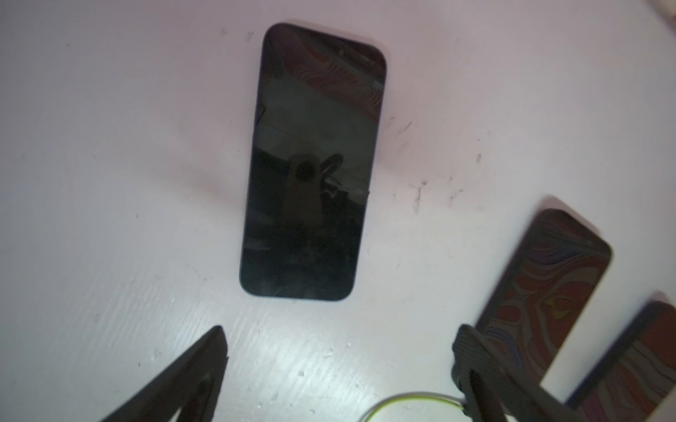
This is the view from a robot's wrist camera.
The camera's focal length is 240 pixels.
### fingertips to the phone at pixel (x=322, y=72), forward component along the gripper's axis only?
around 89 millimetres

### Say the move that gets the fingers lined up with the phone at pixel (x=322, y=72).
left 9 millimetres, then up 92 millimetres

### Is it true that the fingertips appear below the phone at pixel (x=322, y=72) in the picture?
yes

